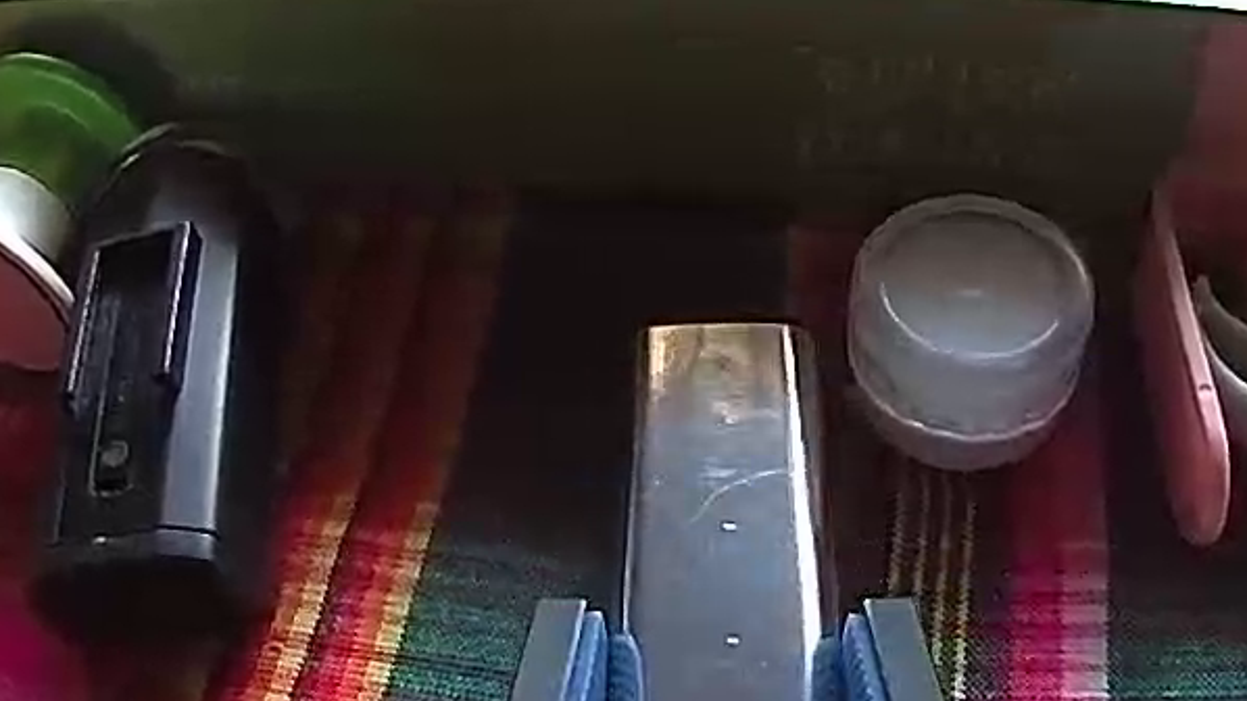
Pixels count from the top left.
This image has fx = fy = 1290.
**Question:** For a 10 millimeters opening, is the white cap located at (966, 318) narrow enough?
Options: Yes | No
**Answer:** No

